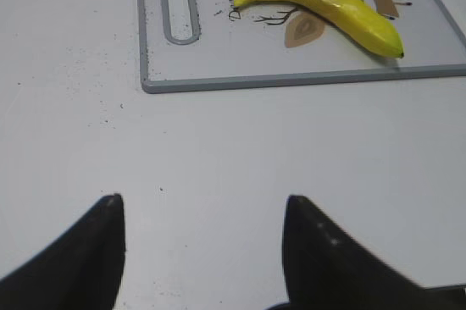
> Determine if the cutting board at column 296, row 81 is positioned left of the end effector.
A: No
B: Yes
A
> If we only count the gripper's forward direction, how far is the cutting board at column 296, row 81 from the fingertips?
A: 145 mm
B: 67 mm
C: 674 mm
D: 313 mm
D
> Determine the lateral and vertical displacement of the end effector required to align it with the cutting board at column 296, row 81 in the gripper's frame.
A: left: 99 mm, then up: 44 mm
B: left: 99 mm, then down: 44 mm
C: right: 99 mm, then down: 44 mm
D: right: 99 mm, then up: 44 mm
C
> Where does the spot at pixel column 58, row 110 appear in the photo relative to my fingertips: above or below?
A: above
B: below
A
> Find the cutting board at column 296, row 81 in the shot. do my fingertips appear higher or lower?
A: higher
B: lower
B
